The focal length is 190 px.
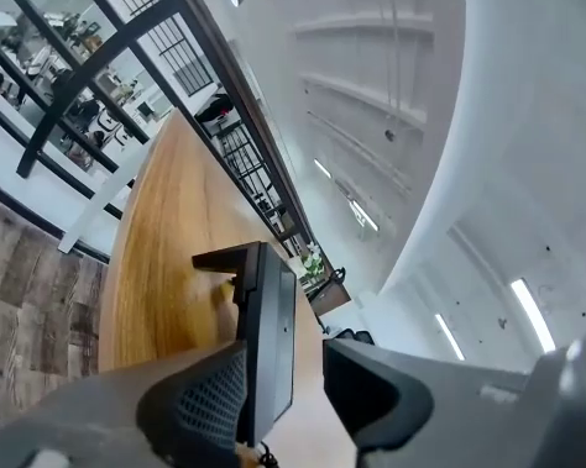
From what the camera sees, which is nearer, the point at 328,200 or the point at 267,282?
the point at 267,282

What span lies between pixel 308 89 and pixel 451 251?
18.291 ft

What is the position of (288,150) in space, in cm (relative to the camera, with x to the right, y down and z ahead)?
(-13.0, -299.3, 636.2)

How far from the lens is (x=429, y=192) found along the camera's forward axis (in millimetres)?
1540

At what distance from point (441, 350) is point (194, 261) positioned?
6.20 meters

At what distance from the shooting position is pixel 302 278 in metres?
1.01

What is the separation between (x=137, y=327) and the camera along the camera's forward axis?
0.11 meters

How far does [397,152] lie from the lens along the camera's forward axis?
10.609 feet

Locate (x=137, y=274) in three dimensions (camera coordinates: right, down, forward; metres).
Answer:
(-0.136, 0.035, 0.132)

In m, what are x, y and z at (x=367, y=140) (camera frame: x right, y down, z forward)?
(1.692, -2.123, 3.878)

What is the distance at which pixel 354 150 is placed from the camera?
174.46 inches

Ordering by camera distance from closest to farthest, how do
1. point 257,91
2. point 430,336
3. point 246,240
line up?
point 246,240 < point 430,336 < point 257,91

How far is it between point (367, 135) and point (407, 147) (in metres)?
1.13

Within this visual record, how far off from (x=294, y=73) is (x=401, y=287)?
22.293 ft

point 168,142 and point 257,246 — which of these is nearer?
point 257,246

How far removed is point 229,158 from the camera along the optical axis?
15.922ft

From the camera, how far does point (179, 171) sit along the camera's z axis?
1.012 ft

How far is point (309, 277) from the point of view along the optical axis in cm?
100.1

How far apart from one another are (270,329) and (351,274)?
5396 millimetres

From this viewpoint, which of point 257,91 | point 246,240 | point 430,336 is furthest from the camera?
point 257,91

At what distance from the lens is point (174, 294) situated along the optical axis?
0.17 m

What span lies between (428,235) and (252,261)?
3.22m

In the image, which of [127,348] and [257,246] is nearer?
[127,348]
